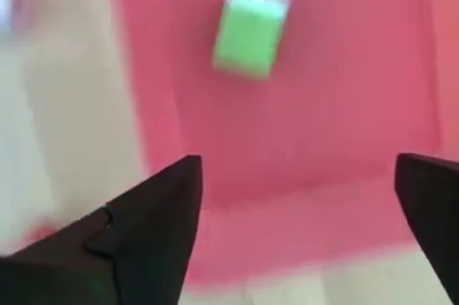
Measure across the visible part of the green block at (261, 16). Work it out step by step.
True size ≈ 3.2 cm
Opposite edges: (223, 7), (285, 23)
Apparent size = √((285 − 223)² + (23 − 7)²) = 64 px
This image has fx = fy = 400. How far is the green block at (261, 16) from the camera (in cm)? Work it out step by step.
Depth = focal length × true size / apparent size = 400 × 3.2 / 64 = 20.0 cm
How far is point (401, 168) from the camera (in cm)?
10.5
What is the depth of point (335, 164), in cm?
25.5
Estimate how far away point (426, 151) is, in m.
0.264
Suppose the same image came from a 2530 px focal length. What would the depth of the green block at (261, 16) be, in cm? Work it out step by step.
Depth = focal length × true size / apparent size = 2530 × 3.2 / 64 = 126.5 cm
